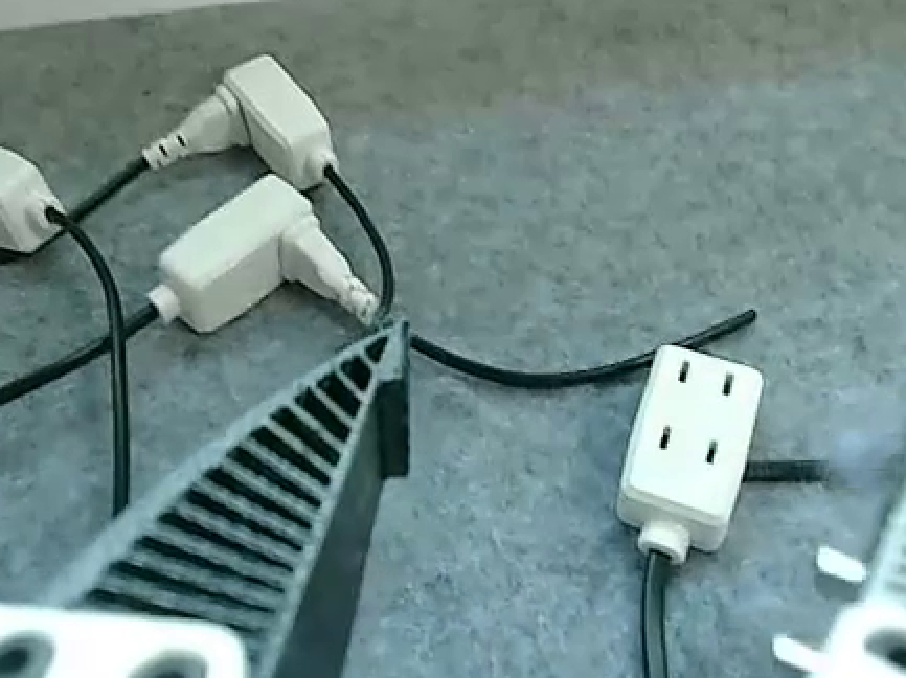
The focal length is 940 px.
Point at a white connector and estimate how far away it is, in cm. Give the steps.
Pixel: (681, 480)
Edges: (661, 551), (713, 357)
Size in the image = sqrt((713 - 661)^2 + (551 - 357)^2) = 201 px
True size: about 4.5 cm
Distance = focal length * true size / size in the image = 940 * 4.5 / 201 = 21.0 cm
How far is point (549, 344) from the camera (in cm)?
24.8
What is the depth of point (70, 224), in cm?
26.2
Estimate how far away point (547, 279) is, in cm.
26.1
